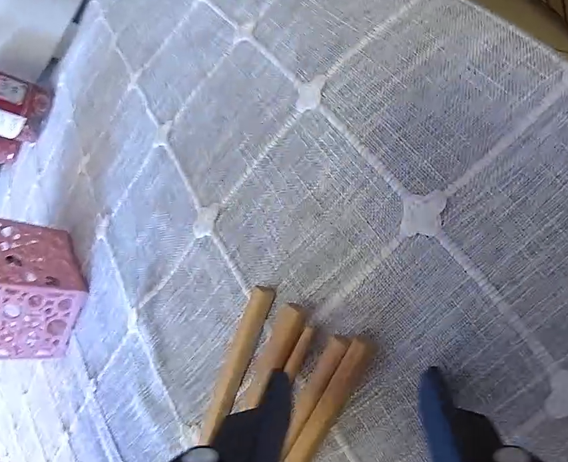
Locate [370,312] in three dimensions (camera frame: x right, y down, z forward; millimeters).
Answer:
(28, 27, 130)

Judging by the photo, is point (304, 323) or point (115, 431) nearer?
point (304, 323)

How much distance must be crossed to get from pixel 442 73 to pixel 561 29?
1.387ft

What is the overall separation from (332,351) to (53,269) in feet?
0.67

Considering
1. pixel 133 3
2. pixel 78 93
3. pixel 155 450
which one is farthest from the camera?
pixel 78 93

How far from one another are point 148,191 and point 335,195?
11.9 centimetres

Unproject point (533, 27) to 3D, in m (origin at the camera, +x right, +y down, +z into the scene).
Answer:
(0.295, -0.269, 0.400)

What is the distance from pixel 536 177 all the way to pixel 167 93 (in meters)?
0.20

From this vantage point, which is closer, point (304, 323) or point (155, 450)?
point (304, 323)

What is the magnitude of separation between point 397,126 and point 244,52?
0.10 metres

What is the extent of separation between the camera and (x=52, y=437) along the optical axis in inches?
10.66

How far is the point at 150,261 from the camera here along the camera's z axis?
20.8 centimetres

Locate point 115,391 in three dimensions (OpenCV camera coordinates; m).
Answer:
(-0.103, 0.090, 0.216)

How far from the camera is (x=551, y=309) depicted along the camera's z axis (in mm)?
95

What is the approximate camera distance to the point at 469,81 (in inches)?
4.86

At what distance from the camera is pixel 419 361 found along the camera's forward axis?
0.12 m

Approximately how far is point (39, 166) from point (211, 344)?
0.29m

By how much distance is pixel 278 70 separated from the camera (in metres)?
0.18

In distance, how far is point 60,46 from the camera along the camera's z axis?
1.202 feet

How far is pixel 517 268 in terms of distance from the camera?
4.08 inches

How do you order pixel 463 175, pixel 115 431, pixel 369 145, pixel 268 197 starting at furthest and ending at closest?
1. pixel 115 431
2. pixel 268 197
3. pixel 369 145
4. pixel 463 175

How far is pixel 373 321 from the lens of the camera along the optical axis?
0.13m

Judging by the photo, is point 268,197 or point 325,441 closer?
point 325,441
